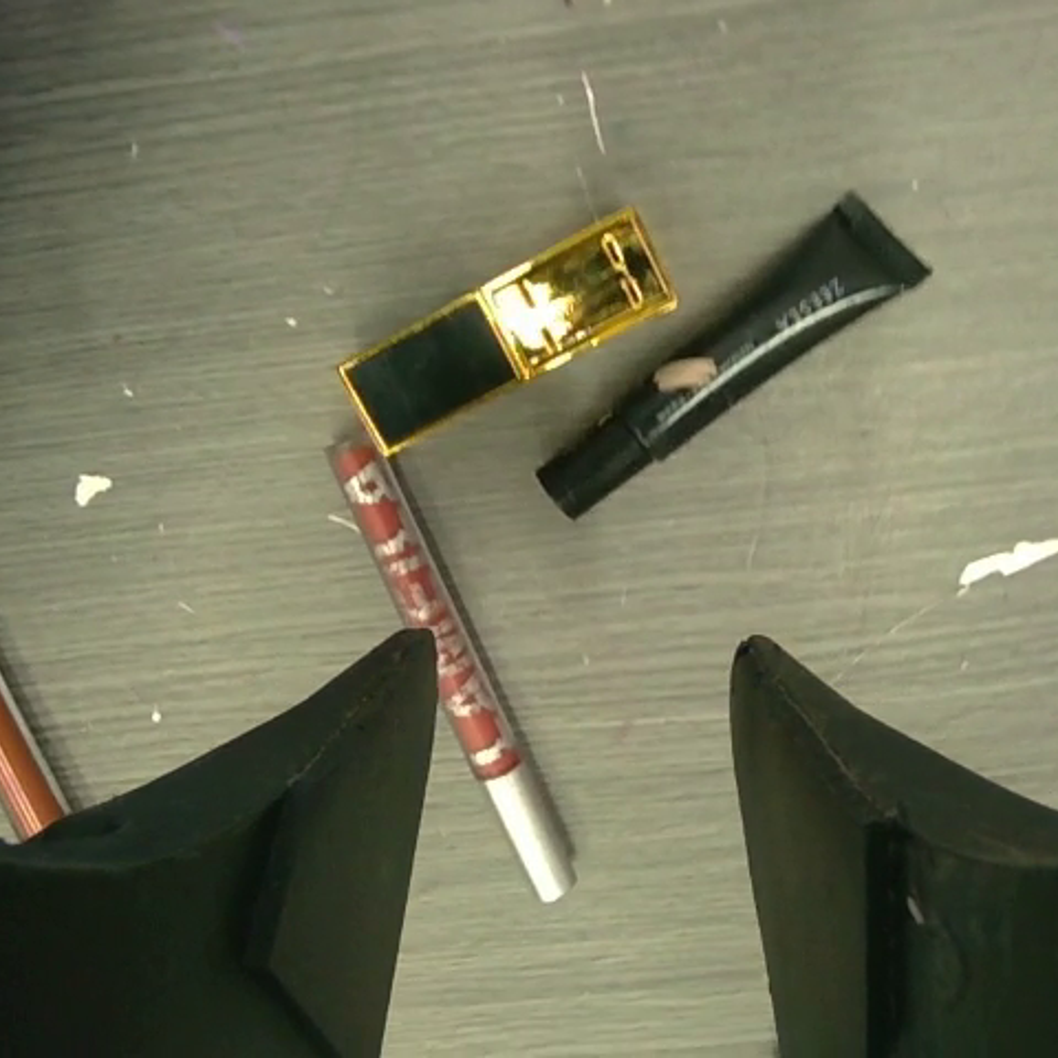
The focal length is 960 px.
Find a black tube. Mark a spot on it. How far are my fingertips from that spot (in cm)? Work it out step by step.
Where the fingertips would meet: at (577, 657), depth ≈ 14.9 cm
Black tube: at (851, 265), depth ≈ 21.1 cm
Forward = object depth - fingertip depth = 21.1 - 14.9 = 6.2 cm
Right of the fingertips ≈ 5.9 cm
Down from the fingertips ≈ -7.9 cm
Total distance = sqrt(forward^2 + right^2 + down^2) = sqrt(6.2^2 + 5.9^2 + (-7.9)^2) = 11.6 cm
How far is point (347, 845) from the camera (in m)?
0.097
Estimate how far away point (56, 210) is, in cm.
22.1
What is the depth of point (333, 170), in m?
0.218
